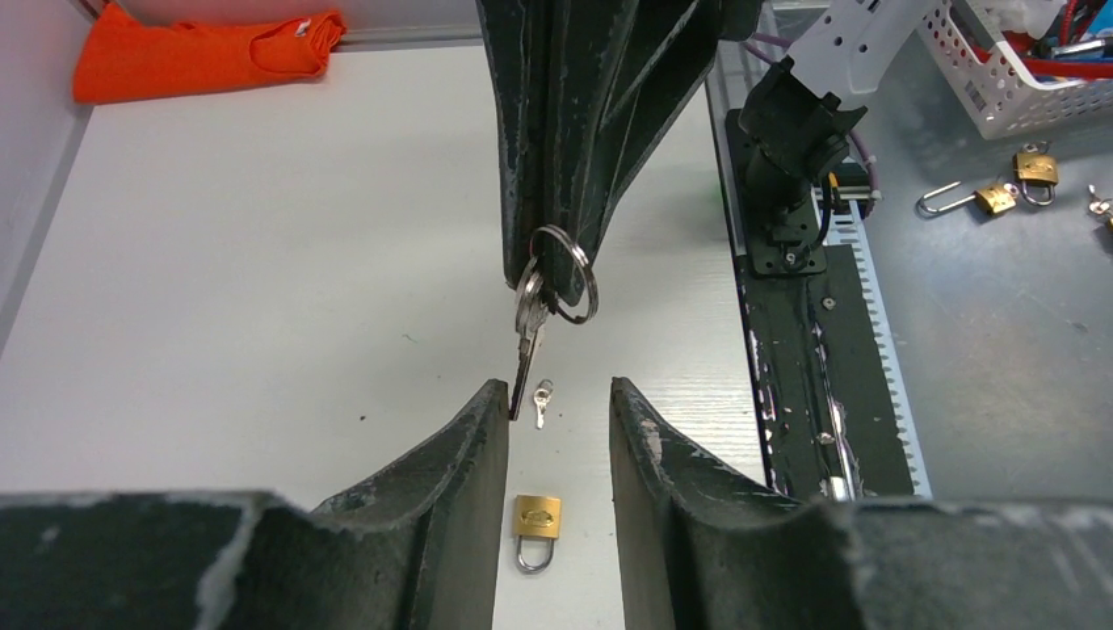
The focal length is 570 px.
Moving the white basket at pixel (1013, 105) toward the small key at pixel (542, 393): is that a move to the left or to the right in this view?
Left.
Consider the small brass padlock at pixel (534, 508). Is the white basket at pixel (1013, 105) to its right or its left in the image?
Right.
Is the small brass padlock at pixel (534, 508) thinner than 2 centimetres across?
No.
